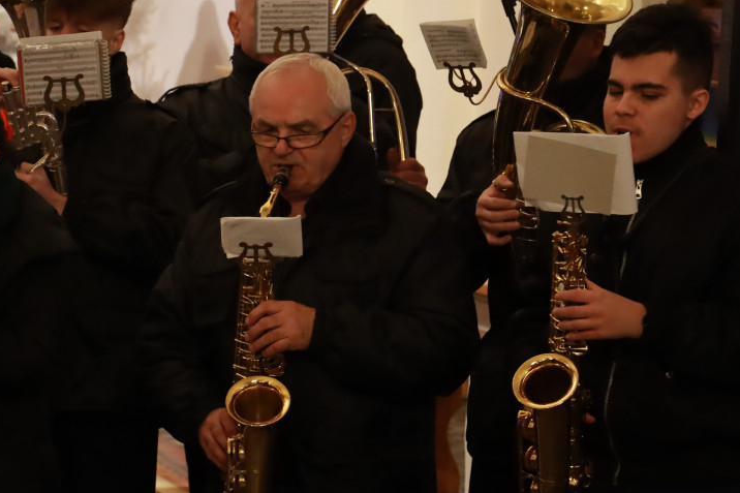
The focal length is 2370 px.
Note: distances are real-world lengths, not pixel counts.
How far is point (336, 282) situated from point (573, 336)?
0.60 meters

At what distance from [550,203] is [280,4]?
70.4 inches

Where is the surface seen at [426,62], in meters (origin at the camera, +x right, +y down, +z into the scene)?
(0.36, -1.17, 15.06)

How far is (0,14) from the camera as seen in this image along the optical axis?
18.7 meters

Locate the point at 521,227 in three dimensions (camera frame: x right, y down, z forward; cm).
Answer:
(33, -4, 520)

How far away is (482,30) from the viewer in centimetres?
1300

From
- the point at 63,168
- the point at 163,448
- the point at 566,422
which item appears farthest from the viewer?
the point at 163,448

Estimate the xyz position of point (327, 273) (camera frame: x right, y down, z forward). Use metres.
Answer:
(-0.09, 0.06, 5.04)

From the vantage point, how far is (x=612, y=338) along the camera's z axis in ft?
15.5

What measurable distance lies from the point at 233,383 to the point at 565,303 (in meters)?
0.78

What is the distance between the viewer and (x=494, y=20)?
500 inches

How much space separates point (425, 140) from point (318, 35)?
8283mm

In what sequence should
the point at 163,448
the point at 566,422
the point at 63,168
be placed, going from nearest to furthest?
the point at 566,422 → the point at 63,168 → the point at 163,448

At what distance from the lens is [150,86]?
1938 cm

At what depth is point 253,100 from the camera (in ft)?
16.9

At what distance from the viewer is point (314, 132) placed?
5064mm

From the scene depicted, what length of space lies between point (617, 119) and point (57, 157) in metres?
1.75

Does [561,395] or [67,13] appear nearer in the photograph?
[561,395]

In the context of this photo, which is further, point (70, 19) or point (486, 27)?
point (486, 27)

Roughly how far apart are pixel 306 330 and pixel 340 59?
245 cm

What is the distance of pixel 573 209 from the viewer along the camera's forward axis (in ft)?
15.2

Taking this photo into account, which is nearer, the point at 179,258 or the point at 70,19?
the point at 179,258

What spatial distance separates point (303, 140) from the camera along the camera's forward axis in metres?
5.06
